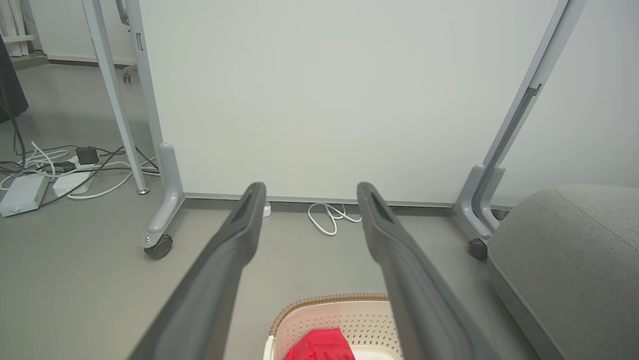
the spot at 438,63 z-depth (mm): 600
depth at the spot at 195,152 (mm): 670
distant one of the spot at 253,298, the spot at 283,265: spot at 283,265
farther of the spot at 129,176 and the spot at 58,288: spot at 129,176
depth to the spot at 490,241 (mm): 612
